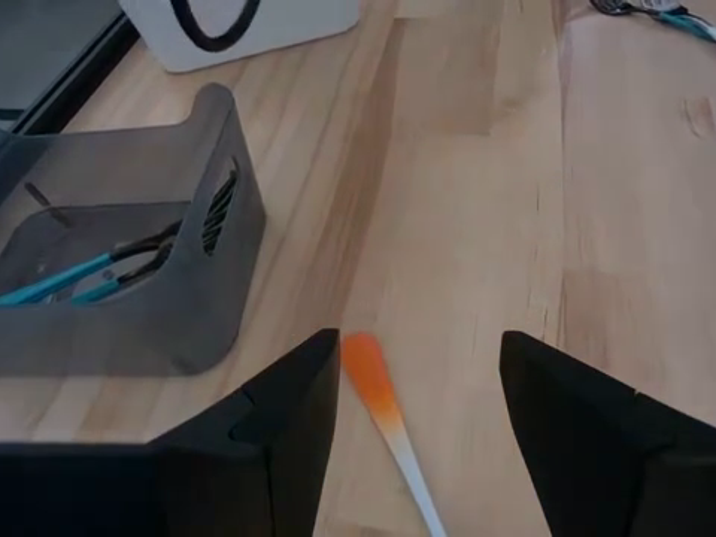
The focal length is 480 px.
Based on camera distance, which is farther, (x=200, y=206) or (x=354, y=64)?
(x=354, y=64)

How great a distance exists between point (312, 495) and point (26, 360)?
23.0cm

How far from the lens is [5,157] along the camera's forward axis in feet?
1.013

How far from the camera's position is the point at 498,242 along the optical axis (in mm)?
267

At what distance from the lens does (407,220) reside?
0.288 metres

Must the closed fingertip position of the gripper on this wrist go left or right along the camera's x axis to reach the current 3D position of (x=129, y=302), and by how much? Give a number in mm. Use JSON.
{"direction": "left", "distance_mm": 106}

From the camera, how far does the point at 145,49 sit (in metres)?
0.460

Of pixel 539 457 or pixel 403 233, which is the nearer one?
pixel 539 457

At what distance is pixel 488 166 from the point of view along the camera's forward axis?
30.1 centimetres

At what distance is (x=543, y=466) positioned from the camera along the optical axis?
0.274 ft

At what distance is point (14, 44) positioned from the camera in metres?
2.412

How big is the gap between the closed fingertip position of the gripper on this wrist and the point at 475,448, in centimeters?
11.9

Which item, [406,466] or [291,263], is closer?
[406,466]

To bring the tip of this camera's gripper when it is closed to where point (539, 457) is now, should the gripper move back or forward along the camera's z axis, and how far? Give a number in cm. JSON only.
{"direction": "back", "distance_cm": 2.3}

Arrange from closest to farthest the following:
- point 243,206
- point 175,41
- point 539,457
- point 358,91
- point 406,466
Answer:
point 539,457
point 406,466
point 243,206
point 358,91
point 175,41

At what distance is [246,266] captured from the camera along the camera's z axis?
0.274 metres

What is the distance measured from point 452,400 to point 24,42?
2.968m

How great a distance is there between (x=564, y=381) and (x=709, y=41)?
38.6 cm

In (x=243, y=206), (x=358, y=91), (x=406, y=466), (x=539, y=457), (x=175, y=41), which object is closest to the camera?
(x=539, y=457)

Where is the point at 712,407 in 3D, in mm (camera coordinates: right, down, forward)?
(153, 60, 198)

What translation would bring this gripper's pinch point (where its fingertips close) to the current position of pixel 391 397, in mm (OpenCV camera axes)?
(0, 41, 118)

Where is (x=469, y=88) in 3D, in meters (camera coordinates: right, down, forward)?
(0.081, -0.131, 0.349)

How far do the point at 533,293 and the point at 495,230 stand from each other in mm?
45

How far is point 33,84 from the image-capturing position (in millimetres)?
2167

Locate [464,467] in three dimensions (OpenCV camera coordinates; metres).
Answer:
(0.046, 0.085, 0.203)

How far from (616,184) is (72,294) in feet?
1.058

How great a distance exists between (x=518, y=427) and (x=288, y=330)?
17.7cm
